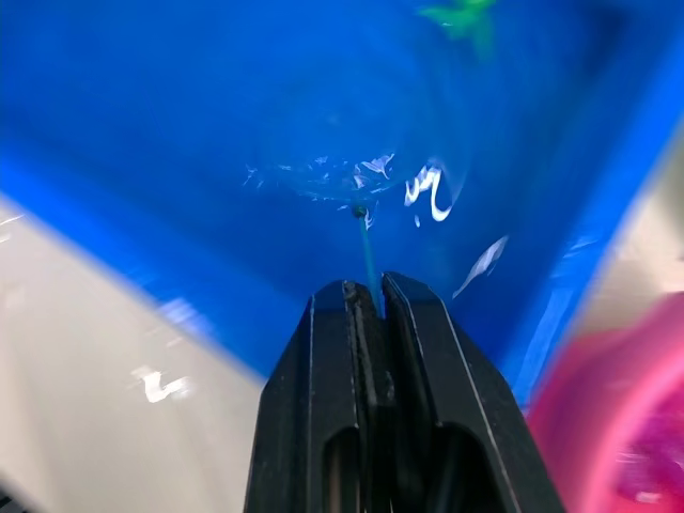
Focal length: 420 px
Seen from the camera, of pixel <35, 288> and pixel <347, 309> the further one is pixel <35, 288>.
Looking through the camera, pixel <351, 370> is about 6.1 cm away.
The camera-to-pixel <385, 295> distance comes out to 8.2 cm.
